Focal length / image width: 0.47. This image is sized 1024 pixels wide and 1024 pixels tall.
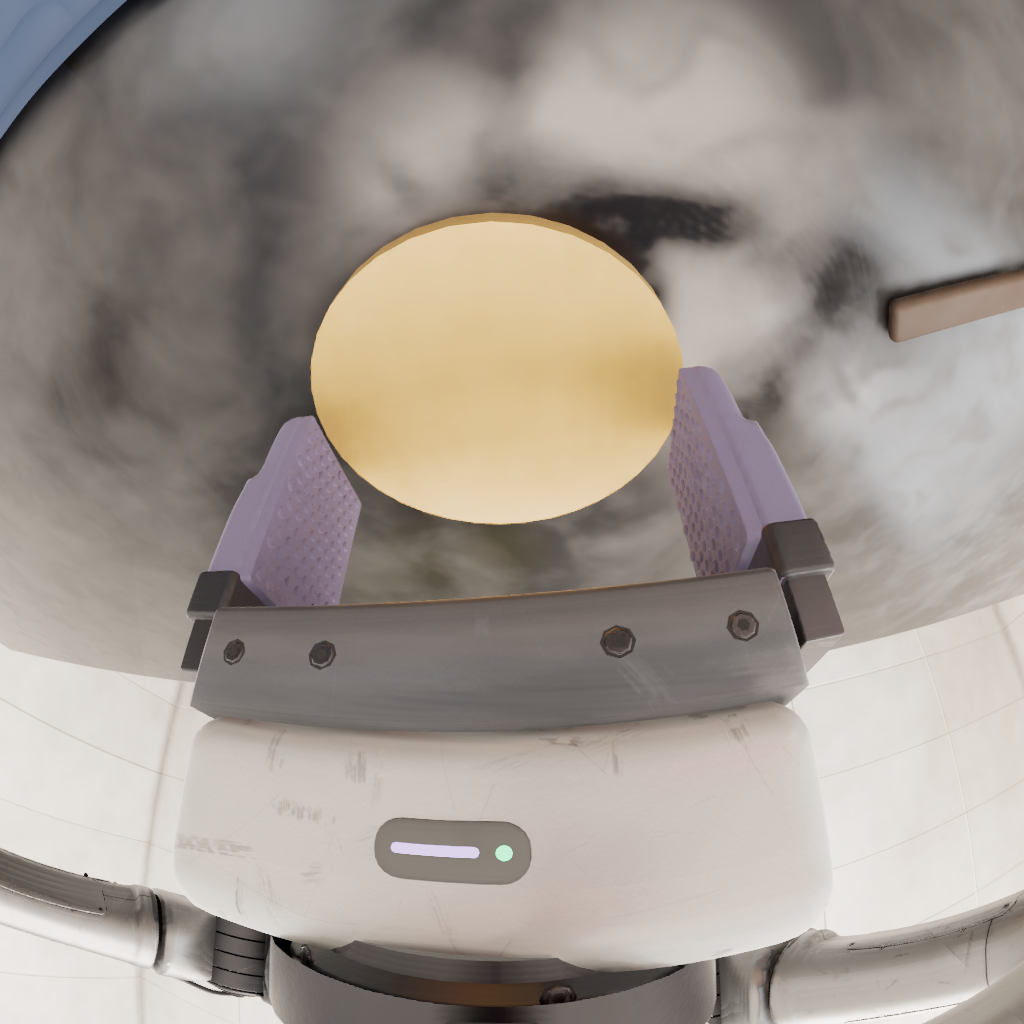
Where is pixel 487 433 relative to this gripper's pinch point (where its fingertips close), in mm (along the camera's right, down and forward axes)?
(-4, -5, 16)

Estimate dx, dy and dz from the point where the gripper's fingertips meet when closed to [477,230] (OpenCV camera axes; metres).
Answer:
(-0.004, -0.045, -0.033)

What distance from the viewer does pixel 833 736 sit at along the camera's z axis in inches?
45.79

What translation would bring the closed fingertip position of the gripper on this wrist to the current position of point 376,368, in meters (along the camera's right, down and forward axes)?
(-0.034, -0.021, -0.004)

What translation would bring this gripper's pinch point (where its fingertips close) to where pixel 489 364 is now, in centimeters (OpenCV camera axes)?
(-0.3, -2.1, -0.4)

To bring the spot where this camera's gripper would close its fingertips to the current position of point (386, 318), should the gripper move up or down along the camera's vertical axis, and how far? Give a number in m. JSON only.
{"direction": "up", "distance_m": 0.030}

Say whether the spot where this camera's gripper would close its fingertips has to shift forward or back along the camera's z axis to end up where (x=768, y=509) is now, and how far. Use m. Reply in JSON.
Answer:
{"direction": "back", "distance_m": 0.051}

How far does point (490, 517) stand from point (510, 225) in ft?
0.346

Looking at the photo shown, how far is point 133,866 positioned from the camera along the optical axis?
103.8 cm

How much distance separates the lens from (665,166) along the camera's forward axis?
89 mm

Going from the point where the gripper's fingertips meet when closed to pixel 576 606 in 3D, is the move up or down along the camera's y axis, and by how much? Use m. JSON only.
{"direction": "down", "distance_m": 0.032}

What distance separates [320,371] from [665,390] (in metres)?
0.099

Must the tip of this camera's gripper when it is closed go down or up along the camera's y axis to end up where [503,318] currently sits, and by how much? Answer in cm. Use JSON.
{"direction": "up", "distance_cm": 3.0}

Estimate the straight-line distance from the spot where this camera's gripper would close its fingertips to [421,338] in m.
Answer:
0.035

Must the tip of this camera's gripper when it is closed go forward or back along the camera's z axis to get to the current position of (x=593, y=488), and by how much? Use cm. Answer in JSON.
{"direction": "forward", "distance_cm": 3.5}

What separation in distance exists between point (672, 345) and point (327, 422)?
104 millimetres

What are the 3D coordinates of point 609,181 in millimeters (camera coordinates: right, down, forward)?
(23, -78, 93)

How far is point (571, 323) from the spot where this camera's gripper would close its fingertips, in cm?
3.7

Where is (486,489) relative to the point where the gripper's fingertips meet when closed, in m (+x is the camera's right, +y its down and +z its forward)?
(-0.005, 0.011, 0.036)

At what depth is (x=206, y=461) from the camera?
0.532 feet
